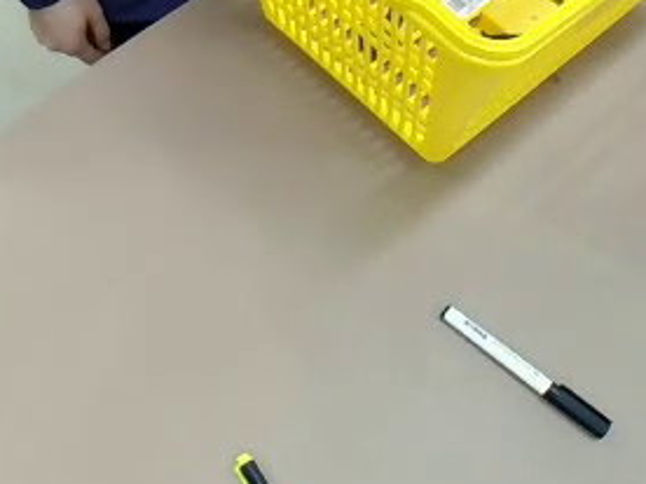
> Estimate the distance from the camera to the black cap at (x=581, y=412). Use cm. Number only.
53.2
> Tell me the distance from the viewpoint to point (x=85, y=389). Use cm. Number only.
53.3
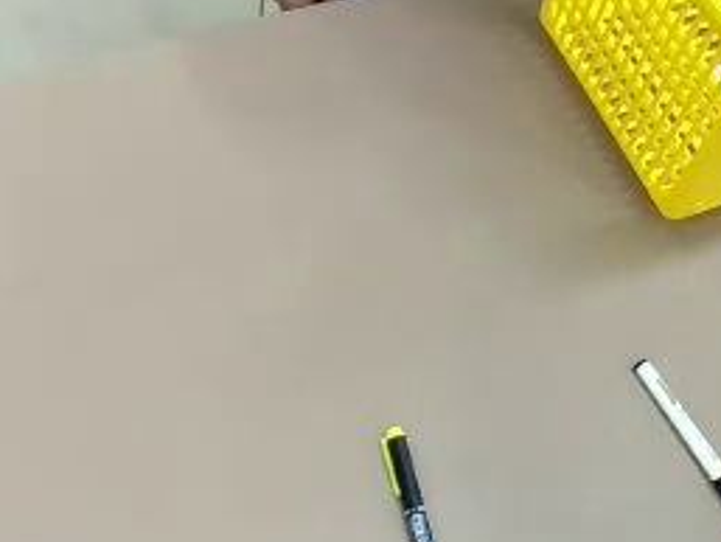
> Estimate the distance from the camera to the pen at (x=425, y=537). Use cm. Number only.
53.4
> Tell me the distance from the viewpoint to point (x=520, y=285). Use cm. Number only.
62.6
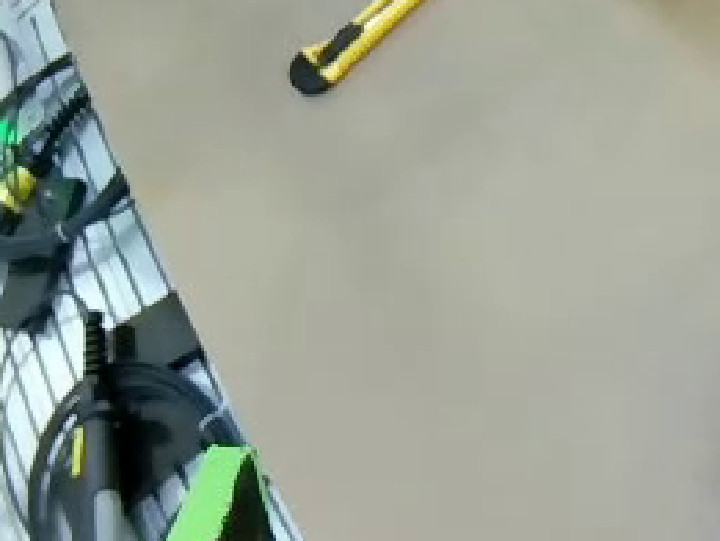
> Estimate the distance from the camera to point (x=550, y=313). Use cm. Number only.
51.3
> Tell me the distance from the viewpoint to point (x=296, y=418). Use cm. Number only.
56.4
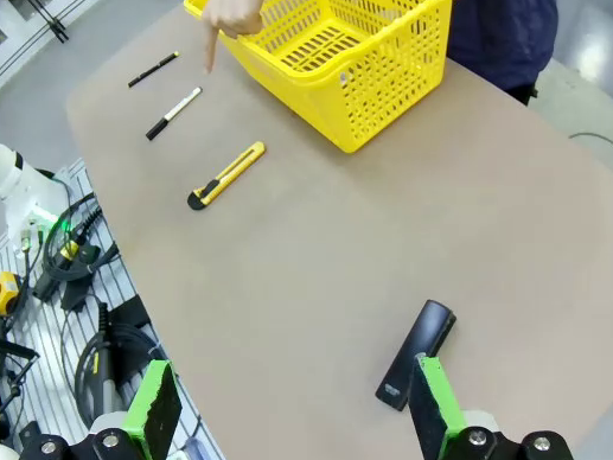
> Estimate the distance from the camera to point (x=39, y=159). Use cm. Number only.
254.9
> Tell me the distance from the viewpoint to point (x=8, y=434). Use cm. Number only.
69.7
